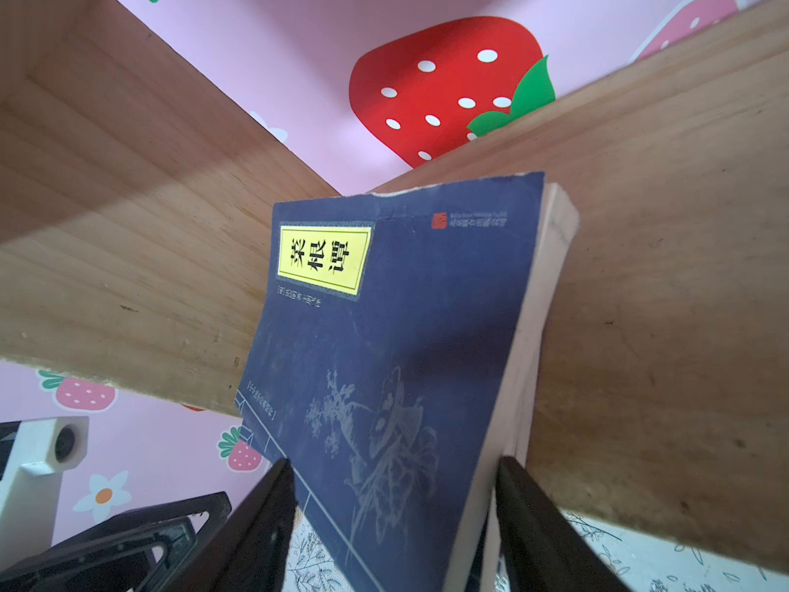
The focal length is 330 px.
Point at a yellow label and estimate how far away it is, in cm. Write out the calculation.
Pixel: (323, 253)
Edges: (321, 286), (326, 226)
Size in pixels = √((326 − 321)² + (286 − 226)²) = 60 px
Real size ≈ 3.1 cm
Distance = focal length × real size ÷ size in pixels = 330 × 3.1 ÷ 60 = 17.1 cm
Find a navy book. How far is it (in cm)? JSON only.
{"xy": [369, 391], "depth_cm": 13.3}
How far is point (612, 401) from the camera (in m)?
0.118
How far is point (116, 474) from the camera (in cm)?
48.8
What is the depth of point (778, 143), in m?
0.118
